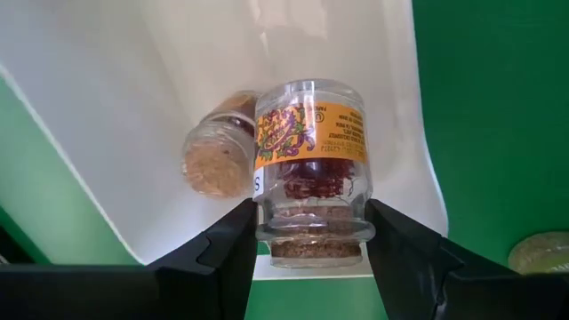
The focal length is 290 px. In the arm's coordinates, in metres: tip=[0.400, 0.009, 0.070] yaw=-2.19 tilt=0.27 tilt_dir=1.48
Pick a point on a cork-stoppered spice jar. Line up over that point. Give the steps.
Cork-stoppered spice jar: at (313, 169)
Going straight down, the gripper lands at: (313, 213)
Error right in the picture ≈ 0.001 m
Error up in the picture ≈ 0.026 m
Picture right, in the arm's axes = (cos(yaw), sin(yaw)) = (cos(-2.19), sin(-2.19)) = (-0.580, -0.814)
Picture up, in the arm's axes = (-sin(yaw), cos(yaw)) = (0.814, -0.580)
Move = error right · picture right + error up · picture up = 0.001 · (-0.580, -0.814) + 0.026 · (0.814, -0.580) = (0.021, -0.016) m
New position = tip + move = (0.400, 0.009) + (0.021, -0.016) = (0.421, -0.007) m
Length of the move = √(0.021² + (-0.016)²) = 0.026 m
Lined up already (within 0.02 m)? 0.026 ≥ 0.02, so no
